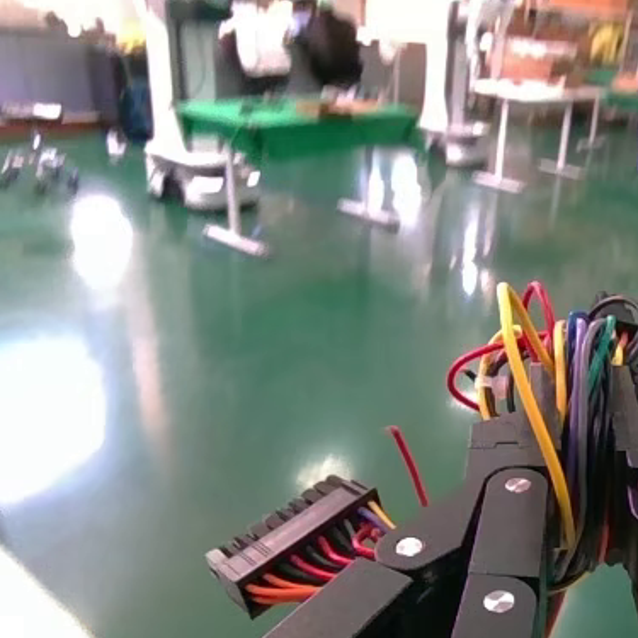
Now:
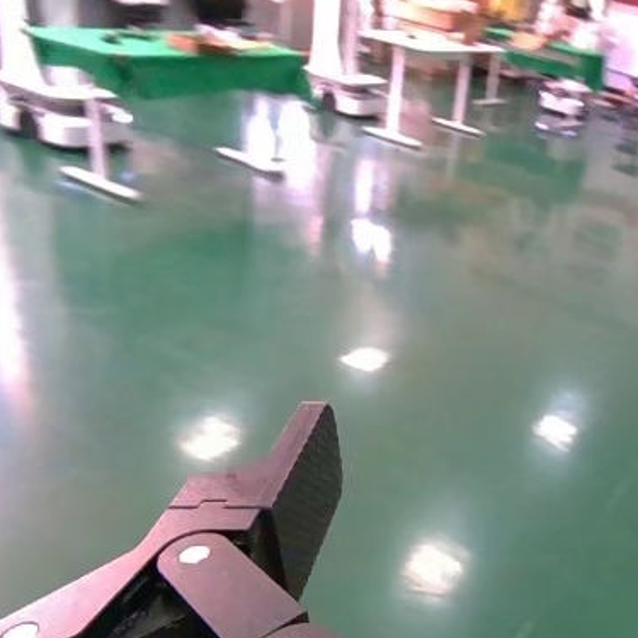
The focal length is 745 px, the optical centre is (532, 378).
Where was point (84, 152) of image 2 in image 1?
[221, 213]
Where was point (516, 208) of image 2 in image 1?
[617, 247]
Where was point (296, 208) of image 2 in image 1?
[408, 256]
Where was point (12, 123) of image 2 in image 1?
[160, 190]
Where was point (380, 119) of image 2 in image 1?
[487, 167]
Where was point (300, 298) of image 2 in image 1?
[413, 344]
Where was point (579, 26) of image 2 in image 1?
out of view
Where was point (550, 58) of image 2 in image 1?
out of view
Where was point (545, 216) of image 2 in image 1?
out of view
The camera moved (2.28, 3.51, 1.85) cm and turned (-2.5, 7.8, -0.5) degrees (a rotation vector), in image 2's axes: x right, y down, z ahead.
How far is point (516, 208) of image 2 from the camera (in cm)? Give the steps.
In image 1: (617, 247)
Lens distortion: small
With the camera's turn undone = (617, 247) rotated by (2.5, -7.8, 0.5) degrees = (517, 214)
Shift in y = 214 − 208 = 6 px, too small to triangulate
Depth by eye ≈ 400.7 cm
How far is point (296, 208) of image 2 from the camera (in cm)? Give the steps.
In image 1: (408, 256)
Lens distortion: small
With the camera's turn undone = (408, 256) rotated by (2.5, -7.8, 0.5) degrees = (300, 216)
Shift in y = 216 − 208 = 8 px, too small to triangulate
Depth by eye ≈ 353.1 cm
